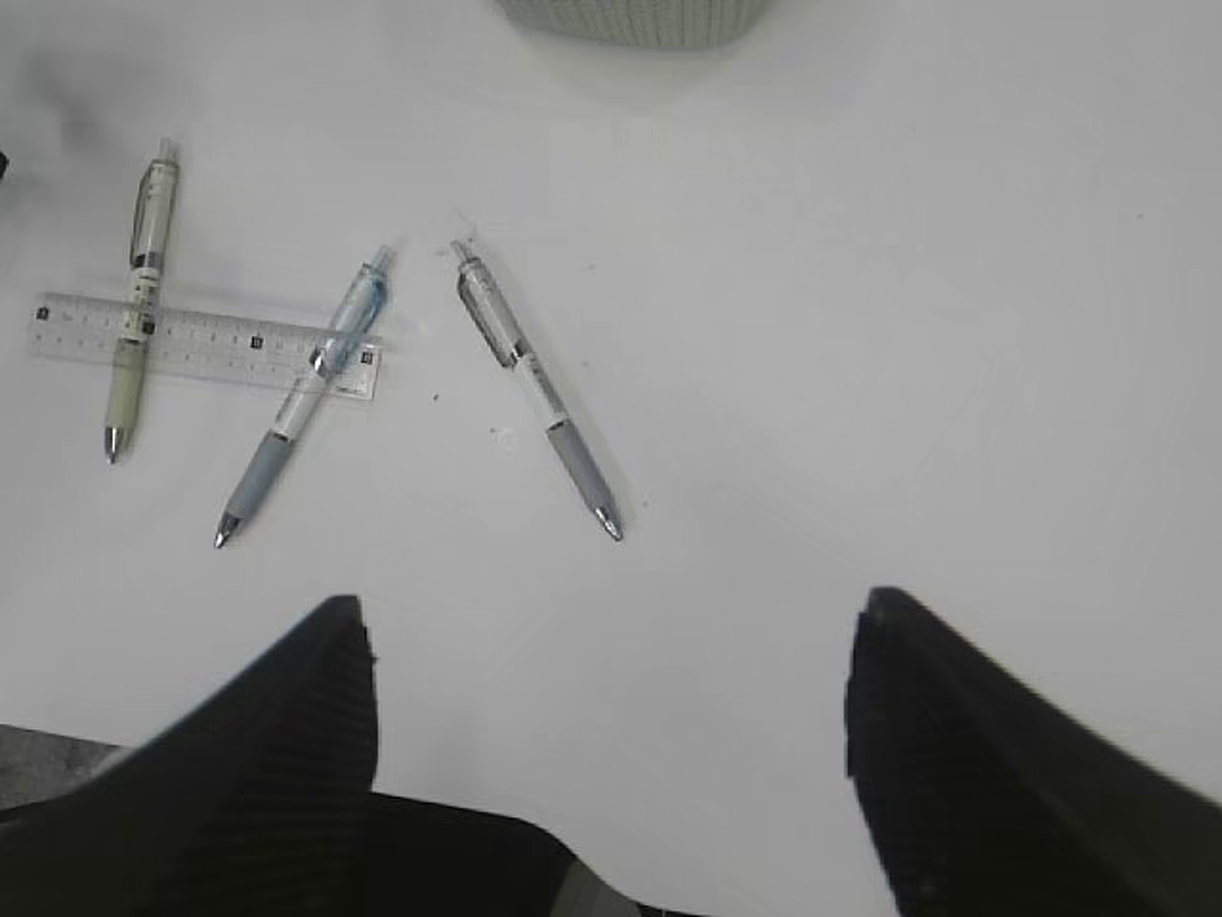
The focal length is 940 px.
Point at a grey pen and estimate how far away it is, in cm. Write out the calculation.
Location: (482, 295)
Edges: (453, 245), (618, 542)
Apparent size = sqrt((618 - 453)^2 + (542 - 245)^2) = 340 px
Actual size: about 15.1 cm
Depth = focal length * actual size / apparent size = 940 * 15.1 / 340 = 41.7 cm
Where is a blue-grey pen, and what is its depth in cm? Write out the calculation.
Location: (363, 304)
Edges: (225, 545), (391, 253)
Apparent size = sqrt((391 - 225)^2 + (545 - 253)^2) = 336 px
Actual size: about 14.8 cm
Depth = focal length * actual size / apparent size = 940 * 14.8 / 336 = 41.4 cm
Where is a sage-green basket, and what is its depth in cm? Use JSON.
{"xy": [697, 29], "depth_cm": 39.3}
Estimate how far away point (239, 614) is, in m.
0.41
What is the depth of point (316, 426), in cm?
41.9
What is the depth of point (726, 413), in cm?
40.1
